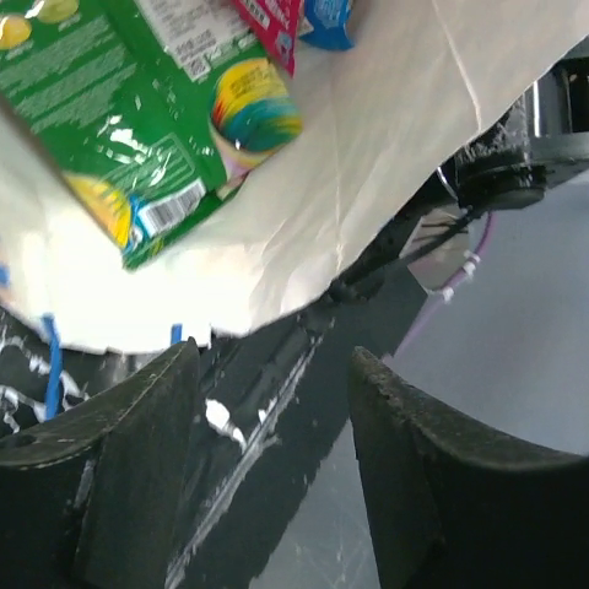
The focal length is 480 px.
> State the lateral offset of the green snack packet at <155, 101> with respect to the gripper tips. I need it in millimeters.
left by 56
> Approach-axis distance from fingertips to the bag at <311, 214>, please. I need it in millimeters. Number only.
149
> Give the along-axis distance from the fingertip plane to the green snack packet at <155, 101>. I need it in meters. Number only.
0.136
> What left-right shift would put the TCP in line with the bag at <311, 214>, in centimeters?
right by 2.2
